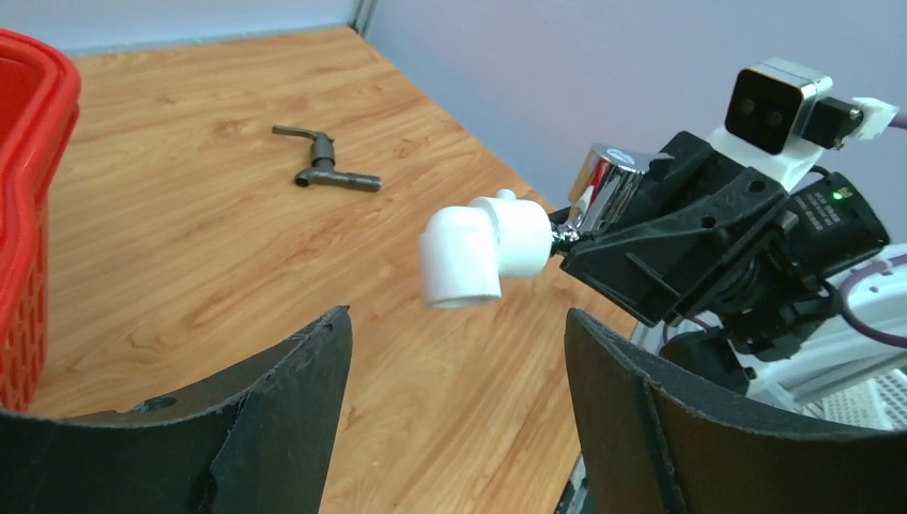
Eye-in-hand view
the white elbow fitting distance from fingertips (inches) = 2
